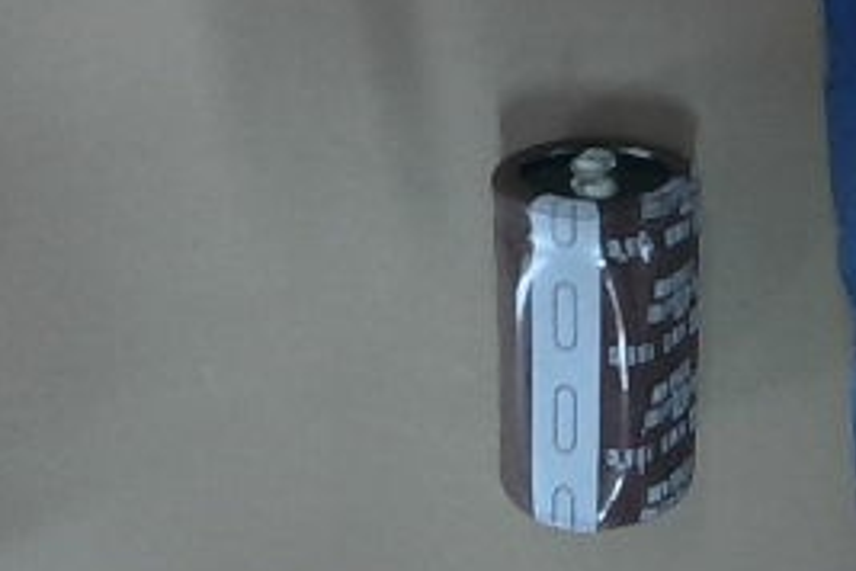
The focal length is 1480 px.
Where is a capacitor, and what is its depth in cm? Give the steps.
Location: (604, 335)
Endpoints: (594, 146), (604, 531)
Size in the image = √((604 − 594)² + (531 − 146)²) = 385 px
True size ≈ 5.6 cm
Distance = focal length × true size ÷ size in the image = 1480 × 5.6 ÷ 385 = 21.5 cm
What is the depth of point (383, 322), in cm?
23.9
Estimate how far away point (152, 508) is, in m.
0.25
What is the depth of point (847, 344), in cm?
23.8
